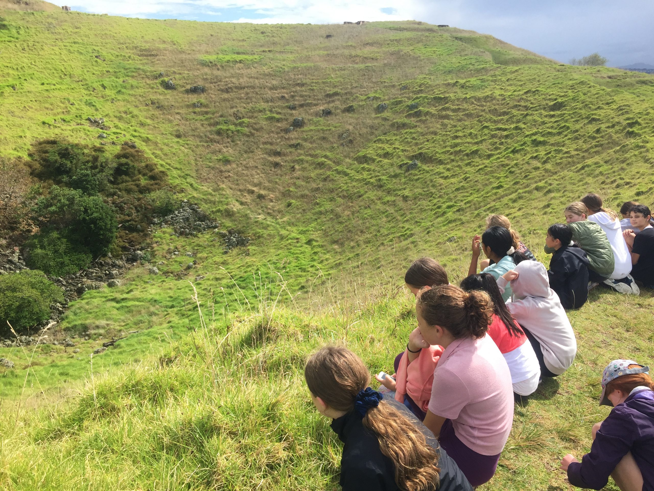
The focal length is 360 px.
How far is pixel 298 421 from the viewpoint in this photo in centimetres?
312

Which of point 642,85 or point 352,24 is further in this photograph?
point 352,24

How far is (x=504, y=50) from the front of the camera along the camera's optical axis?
146 ft

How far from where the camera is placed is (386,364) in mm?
4188

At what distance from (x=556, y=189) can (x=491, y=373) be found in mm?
19876

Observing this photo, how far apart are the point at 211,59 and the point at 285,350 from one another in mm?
47945

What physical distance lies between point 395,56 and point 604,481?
164ft

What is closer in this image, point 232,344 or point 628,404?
point 628,404

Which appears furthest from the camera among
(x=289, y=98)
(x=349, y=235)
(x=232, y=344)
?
(x=289, y=98)

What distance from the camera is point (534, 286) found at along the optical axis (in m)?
3.85

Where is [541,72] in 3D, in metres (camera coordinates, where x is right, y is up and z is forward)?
(19.22, 15.49, 32.59)

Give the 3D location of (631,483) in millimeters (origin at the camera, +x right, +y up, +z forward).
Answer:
(1949, -1524, 2330)

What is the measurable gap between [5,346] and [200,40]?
5140cm

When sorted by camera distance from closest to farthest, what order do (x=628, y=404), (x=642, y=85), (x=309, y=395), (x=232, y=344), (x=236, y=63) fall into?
(x=628, y=404), (x=309, y=395), (x=232, y=344), (x=642, y=85), (x=236, y=63)

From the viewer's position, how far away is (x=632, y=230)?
6648 millimetres

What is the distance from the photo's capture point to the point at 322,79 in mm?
40344

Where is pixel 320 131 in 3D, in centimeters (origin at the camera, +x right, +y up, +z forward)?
(-58, 1011, 3228)

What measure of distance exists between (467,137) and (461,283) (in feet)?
85.8

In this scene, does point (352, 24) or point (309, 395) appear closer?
point (309, 395)

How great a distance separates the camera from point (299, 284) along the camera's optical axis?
1789 centimetres

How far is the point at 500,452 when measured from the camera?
2611 mm

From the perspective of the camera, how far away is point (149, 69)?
39812 millimetres

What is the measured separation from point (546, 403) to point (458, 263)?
1133 cm
